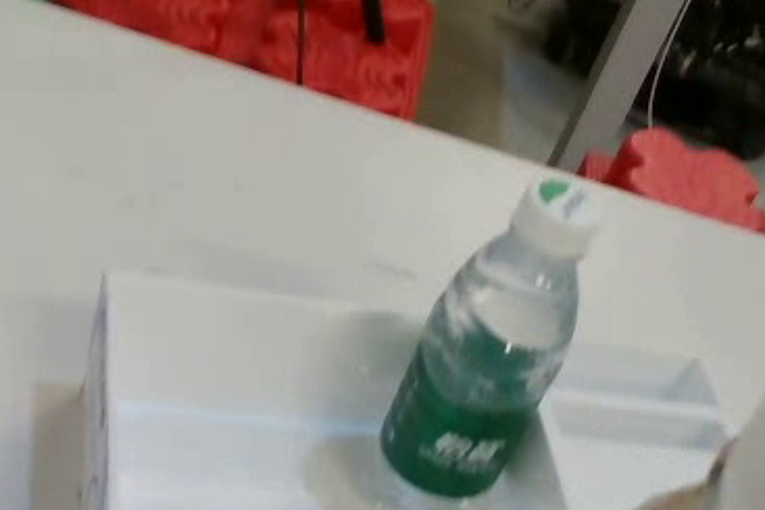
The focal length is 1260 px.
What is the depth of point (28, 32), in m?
0.786
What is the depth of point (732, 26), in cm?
206.7
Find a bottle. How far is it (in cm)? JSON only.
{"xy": [497, 332], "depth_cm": 50.9}
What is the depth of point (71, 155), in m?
0.719
